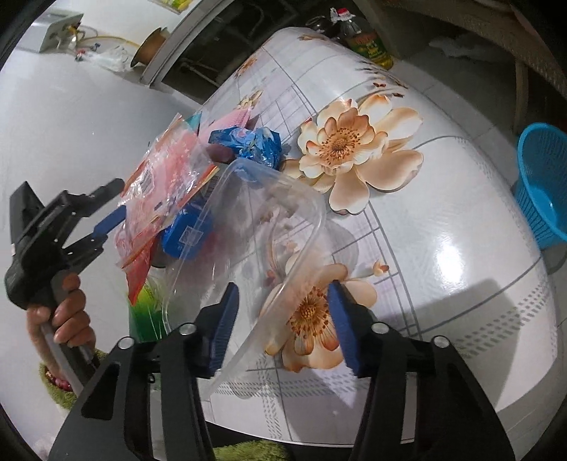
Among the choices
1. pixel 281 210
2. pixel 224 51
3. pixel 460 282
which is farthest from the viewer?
pixel 224 51

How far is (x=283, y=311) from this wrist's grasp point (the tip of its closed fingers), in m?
0.024

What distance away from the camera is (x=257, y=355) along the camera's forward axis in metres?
0.148

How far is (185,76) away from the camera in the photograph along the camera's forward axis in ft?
3.258

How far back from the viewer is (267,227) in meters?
0.183

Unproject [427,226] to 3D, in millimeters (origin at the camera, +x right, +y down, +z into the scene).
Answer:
(77, -4, 96)

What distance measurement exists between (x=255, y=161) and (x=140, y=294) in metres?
0.217

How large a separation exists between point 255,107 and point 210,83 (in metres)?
1.312

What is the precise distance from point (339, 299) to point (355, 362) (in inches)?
1.32

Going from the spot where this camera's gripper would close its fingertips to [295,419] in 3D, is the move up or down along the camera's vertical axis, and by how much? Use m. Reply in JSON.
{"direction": "down", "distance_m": 0.089}

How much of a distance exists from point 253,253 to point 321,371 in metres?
0.110

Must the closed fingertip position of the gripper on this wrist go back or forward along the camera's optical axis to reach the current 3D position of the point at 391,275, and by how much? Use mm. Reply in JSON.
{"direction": "back", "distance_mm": 26}

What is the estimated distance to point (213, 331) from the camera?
0.076 m

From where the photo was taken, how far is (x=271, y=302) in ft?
0.501

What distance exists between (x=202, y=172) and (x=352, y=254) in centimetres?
12.3

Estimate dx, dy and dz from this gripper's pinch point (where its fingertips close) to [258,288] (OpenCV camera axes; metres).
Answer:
(-0.019, 0.006, 0.040)

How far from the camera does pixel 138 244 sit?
0.584 feet

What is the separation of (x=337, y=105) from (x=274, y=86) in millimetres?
157

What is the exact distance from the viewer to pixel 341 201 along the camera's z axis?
0.139 meters

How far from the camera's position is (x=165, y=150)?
202mm

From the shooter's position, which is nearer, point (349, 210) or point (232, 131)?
point (349, 210)

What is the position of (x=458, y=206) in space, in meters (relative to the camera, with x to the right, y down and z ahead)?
(0.093, -0.015, 0.085)

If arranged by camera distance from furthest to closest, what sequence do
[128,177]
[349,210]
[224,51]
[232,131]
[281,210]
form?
[224,51] > [128,177] > [232,131] > [281,210] > [349,210]

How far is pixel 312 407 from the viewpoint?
0.105 metres

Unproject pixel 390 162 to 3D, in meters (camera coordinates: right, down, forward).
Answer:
(0.069, -0.045, 0.119)

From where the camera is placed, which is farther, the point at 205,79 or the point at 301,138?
the point at 205,79
